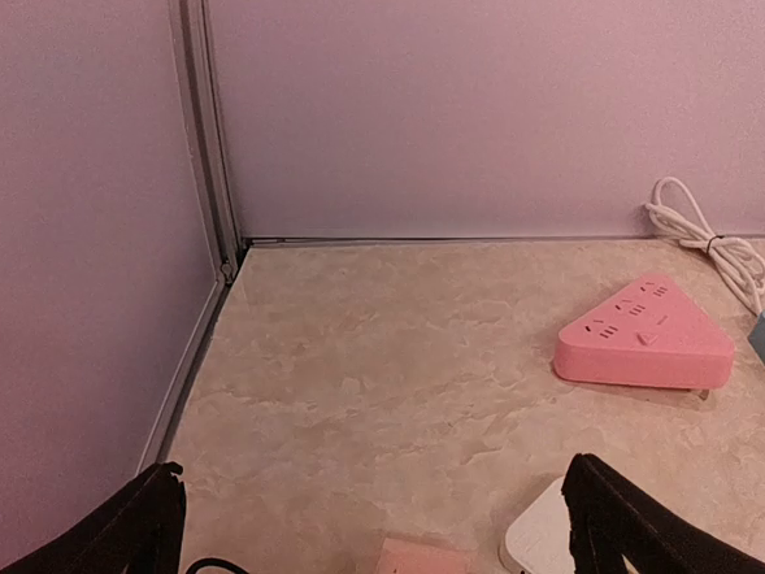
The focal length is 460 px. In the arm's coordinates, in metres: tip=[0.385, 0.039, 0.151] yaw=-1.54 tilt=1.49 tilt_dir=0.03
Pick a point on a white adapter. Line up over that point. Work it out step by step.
White adapter: pixel (540, 547)
Spot straight below the gripper: below the image
Error right in the image ≈ 0.079 m
Error up in the image ≈ 0.033 m
Image right, in the arm's axes = (cos(yaw), sin(yaw)) = (cos(-1.54), sin(-1.54)) = (0.031, -1.000)
Image up, in the arm's axes = (-sin(yaw), cos(yaw)) = (1.000, 0.031)
Move = error right × image right + error up × image up = 0.079 × (0.031, -1.000) + 0.033 × (1.000, 0.031) = (0.035, -0.078) m
Goal = tip + move = (0.385, 0.039) + (0.035, -0.078) = (0.420, -0.039) m
Length of the move = √(0.035² + (-0.078)²) = 0.085 m
Already lined up (within 0.02 m)? 0.085 ≥ 0.02, so no
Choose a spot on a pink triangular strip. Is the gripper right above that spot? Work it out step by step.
Pink triangular strip: pixel (644, 333)
Spot straight below the gripper: below the image
Error right in the image ≈ 0.189 m
Error up in the image ≈ 0.156 m
Image right, in the arm's axes = (cos(yaw), sin(yaw)) = (cos(-1.54), sin(-1.54)) = (0.031, -1.000)
Image up, in the arm's axes = (-sin(yaw), cos(yaw)) = (1.000, 0.031)
Move = error right × image right + error up × image up = 0.189 × (0.031, -1.000) + 0.156 × (1.000, 0.031) = (0.162, -0.184) m
Goal = tip + move = (0.385, 0.039) + (0.162, -0.184) = (0.547, -0.145) m
Length of the move = √(0.162² + (-0.184)²) = 0.245 m
Lined up (within 0.02 m)? 0.245 ≥ 0.02, so no
